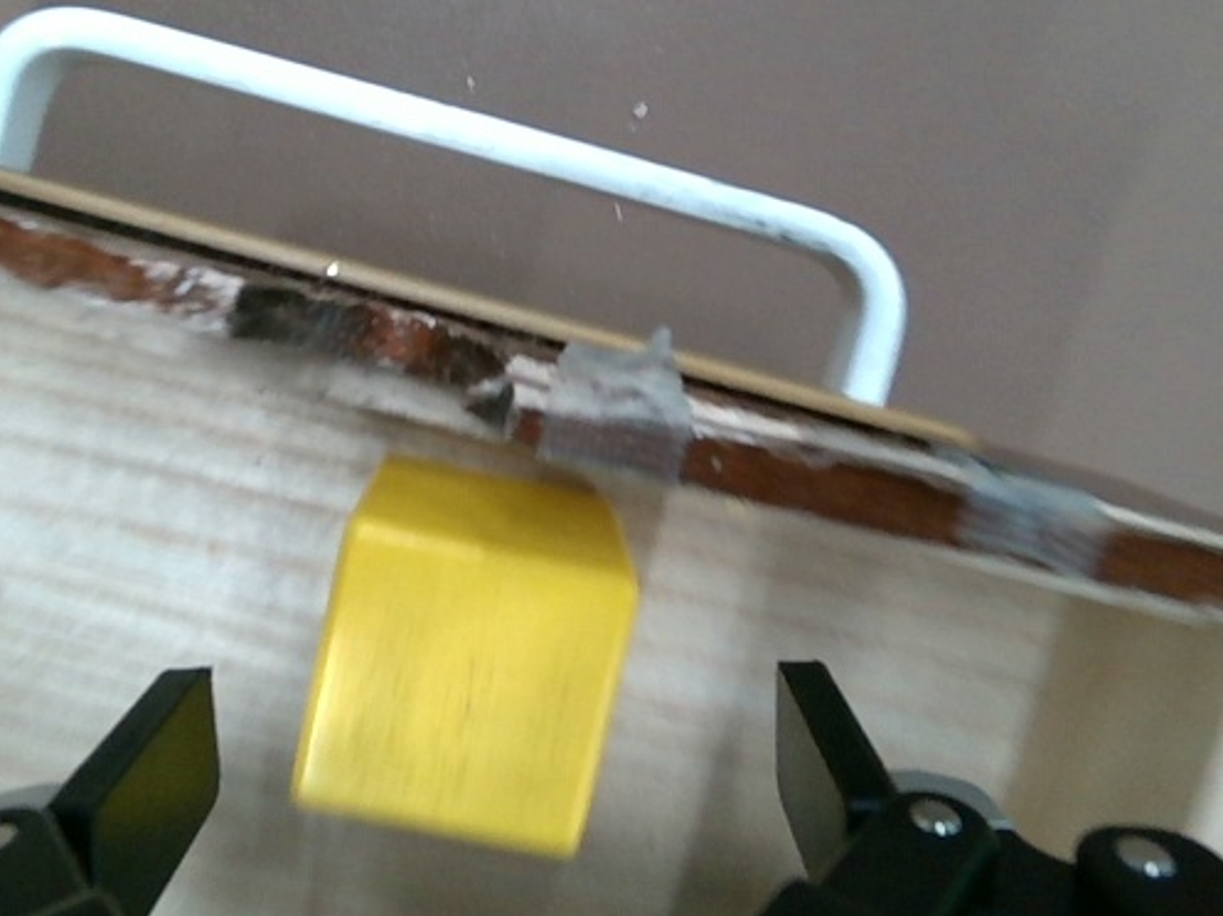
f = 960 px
To grab the yellow block at 481,619 from the side while staying clear of the handle, approach from its right or left side, camera's view?
Answer: Right
In a horizontally mirrored copy of this shot, the handle sits on which side of the yellow block at 481,619, left or right?
Answer: Right
